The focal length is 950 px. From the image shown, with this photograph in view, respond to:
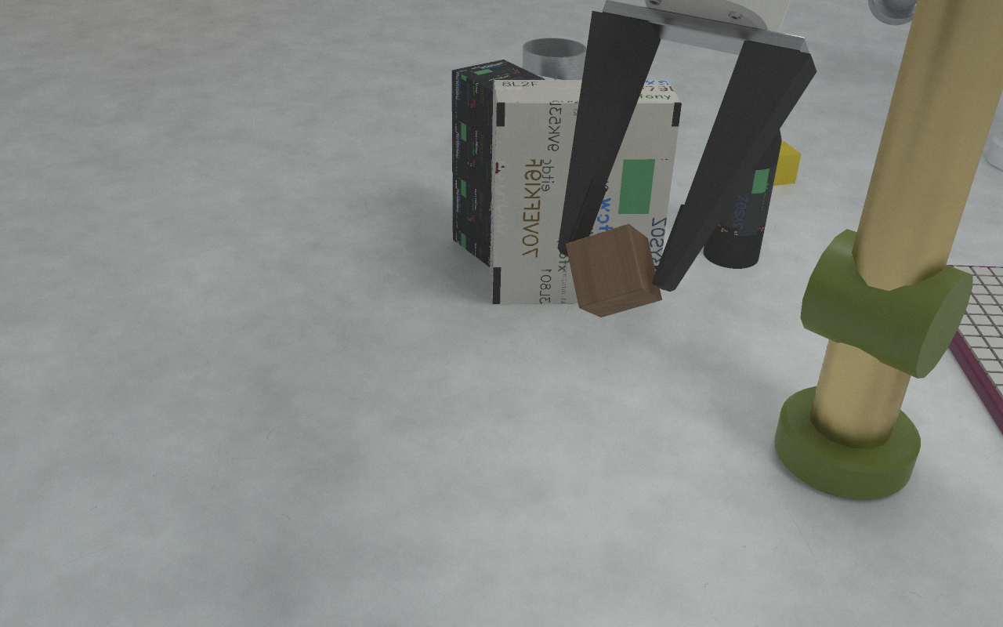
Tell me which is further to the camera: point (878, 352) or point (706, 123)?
point (706, 123)

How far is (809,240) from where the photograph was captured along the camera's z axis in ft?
3.541

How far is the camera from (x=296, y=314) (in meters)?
0.928

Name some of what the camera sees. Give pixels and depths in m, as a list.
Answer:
- box [541, 181]: 0.880 m

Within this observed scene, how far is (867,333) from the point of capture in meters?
0.666

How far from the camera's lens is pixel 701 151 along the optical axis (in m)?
1.282

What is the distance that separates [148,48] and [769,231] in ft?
3.558

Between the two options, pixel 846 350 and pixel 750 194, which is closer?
pixel 846 350

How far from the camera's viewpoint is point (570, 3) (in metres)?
1.880

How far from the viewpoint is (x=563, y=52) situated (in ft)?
4.556

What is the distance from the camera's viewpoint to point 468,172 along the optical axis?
0.988 meters

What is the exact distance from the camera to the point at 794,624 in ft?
2.070

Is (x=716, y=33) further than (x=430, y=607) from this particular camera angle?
No

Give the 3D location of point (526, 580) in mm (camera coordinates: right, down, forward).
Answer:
(17, 184, 657)

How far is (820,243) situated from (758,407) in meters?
0.327

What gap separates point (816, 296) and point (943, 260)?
86mm

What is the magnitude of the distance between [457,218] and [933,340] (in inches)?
20.76

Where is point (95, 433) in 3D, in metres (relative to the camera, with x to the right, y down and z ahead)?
(-0.330, 0.097, 0.776)
